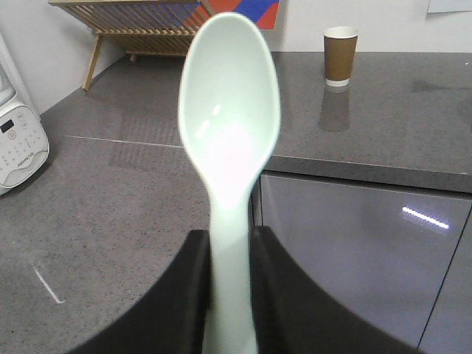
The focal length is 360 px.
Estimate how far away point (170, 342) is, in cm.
6.1
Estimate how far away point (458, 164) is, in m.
0.648
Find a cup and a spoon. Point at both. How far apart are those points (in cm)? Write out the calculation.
Cup: at (340, 38), depth ≈ 86.5 cm
Spoon: at (228, 96), depth ≈ 17.7 cm
Difference in the image plane ≈ 37.2 cm
Depth difference = 86.5 - 17.7 = 68.8 cm
Total distance = √(difference in the image plane² + depth difference²) = √(37.2² + 68.8²) = 78.2 cm
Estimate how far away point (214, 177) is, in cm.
12.8
